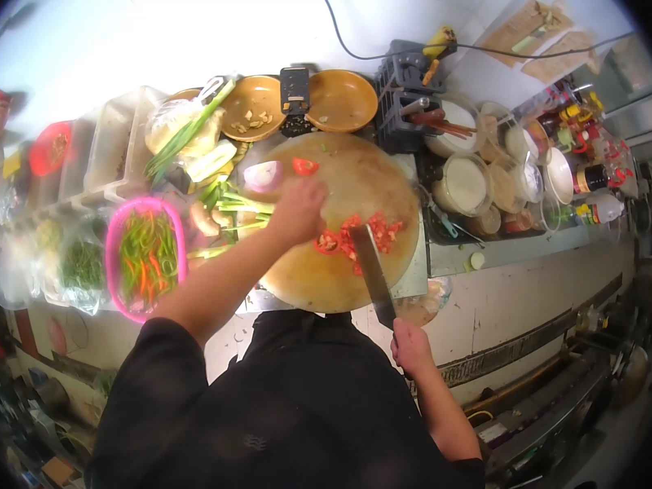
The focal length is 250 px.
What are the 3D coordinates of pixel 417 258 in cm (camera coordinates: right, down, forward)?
(23.4, 3.5, 61.3)

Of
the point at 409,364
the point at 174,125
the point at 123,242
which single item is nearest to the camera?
the point at 409,364

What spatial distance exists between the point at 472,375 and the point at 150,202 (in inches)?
83.12

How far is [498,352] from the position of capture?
1.427 m

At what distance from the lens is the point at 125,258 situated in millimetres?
500

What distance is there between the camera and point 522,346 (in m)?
1.451

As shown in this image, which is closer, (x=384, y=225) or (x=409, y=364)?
(x=409, y=364)

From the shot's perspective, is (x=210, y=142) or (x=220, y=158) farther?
(x=220, y=158)

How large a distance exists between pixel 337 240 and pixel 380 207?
137 millimetres

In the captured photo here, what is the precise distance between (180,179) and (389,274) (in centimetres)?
56.8

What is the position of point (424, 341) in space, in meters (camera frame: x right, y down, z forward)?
(0.181, 0.177, 0.409)

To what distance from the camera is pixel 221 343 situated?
1.281 meters

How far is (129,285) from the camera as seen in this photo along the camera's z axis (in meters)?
0.498

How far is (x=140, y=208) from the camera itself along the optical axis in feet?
1.650

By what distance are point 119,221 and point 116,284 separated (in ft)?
0.552

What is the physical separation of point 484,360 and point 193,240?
6.489 ft

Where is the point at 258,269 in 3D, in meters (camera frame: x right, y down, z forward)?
(-0.111, 0.041, 0.399)

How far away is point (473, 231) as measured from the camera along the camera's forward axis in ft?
1.972

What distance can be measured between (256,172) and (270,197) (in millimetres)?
65

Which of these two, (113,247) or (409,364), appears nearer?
(409,364)

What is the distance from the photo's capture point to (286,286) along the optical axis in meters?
0.564

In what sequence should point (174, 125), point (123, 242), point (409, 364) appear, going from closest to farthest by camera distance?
point (409, 364) < point (174, 125) < point (123, 242)

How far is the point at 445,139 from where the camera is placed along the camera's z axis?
21.11 inches
